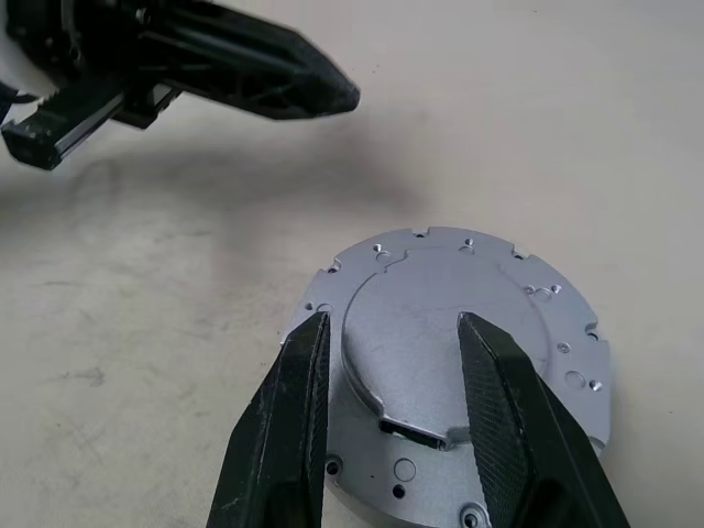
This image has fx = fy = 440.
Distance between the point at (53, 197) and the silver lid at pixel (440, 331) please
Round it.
~20 centimetres

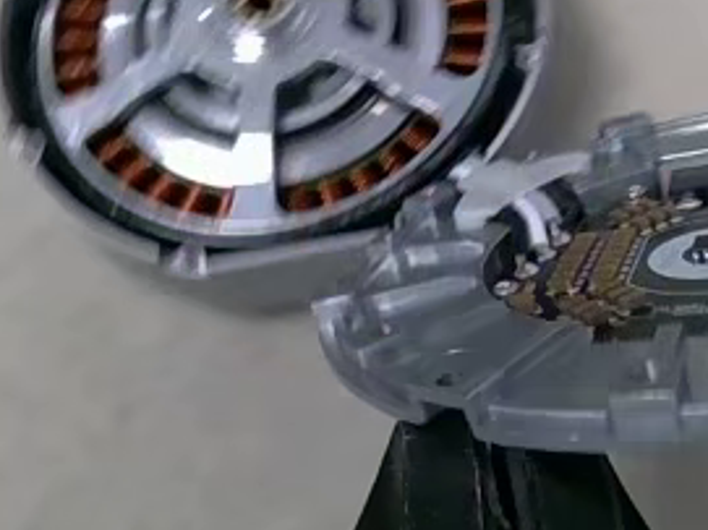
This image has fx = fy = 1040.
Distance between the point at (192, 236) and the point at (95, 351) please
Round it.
~3 centimetres

